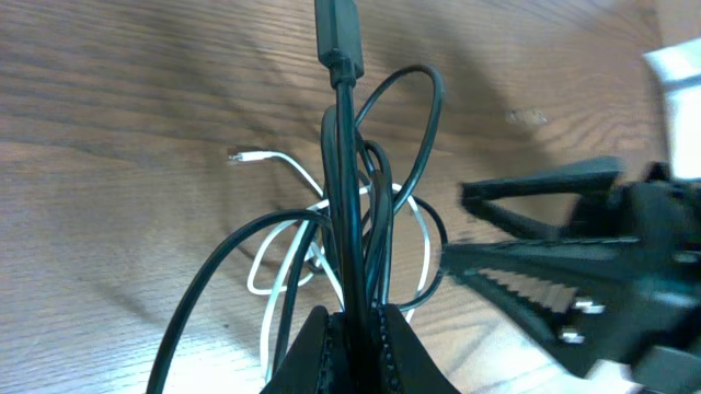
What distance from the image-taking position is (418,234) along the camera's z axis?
0.34 meters

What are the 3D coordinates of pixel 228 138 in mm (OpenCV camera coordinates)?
(-92, -44, 262)

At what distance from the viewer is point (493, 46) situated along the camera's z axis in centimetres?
43.6

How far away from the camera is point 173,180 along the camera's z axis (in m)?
0.24

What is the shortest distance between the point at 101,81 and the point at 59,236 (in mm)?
100

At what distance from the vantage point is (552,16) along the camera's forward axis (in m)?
0.52

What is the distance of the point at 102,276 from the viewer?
0.21m

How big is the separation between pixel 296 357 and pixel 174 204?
8.24 inches

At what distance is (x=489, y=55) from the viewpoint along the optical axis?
1.410 ft

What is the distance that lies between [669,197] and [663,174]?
0.02 m

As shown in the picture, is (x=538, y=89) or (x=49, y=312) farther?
(x=538, y=89)

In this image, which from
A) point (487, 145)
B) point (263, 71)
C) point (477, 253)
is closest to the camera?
point (477, 253)

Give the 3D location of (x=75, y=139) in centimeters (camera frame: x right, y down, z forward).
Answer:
(-17.1, -3.6, 21.5)

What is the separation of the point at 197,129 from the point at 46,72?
89mm

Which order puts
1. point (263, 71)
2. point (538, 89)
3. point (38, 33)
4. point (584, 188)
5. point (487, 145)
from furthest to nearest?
point (538, 89)
point (487, 145)
point (263, 71)
point (38, 33)
point (584, 188)

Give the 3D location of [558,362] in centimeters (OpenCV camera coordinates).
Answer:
(8.8, 7.2, 15.2)

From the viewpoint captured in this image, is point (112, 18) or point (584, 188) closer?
point (584, 188)

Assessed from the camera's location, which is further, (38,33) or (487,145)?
(487,145)

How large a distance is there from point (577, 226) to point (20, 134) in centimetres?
31.7

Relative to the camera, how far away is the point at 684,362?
0.408ft

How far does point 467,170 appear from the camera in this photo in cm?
38.4

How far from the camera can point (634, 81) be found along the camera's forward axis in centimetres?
63.0

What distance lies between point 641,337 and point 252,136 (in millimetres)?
252
